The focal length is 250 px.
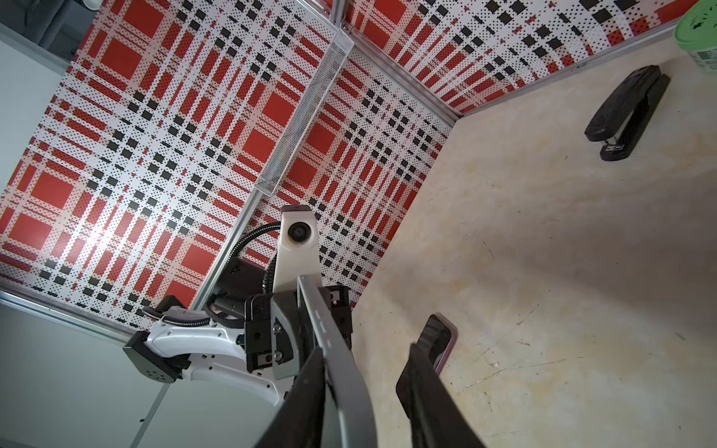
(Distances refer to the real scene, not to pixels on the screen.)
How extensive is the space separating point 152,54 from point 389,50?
630 mm

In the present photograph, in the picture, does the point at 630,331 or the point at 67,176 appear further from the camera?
the point at 67,176

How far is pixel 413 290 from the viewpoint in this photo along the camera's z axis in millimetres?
559

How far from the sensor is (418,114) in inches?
32.76

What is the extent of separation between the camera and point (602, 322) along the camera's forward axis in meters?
0.248

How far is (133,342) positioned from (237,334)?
0.562 feet

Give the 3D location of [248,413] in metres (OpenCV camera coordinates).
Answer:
(-0.390, 0.619, 0.852)

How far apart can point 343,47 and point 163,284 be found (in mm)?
811

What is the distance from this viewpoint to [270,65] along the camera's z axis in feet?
2.346

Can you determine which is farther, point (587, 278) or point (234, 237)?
point (234, 237)

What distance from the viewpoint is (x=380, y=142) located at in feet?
2.676

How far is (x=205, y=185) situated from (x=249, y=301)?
0.619 metres

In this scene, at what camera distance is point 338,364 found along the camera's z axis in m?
0.087

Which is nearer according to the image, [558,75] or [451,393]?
[451,393]

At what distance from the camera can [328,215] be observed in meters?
0.807

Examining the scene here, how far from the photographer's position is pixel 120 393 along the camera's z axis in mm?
748

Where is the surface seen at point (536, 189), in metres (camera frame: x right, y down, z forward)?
(0.273, -0.043, 0.396)
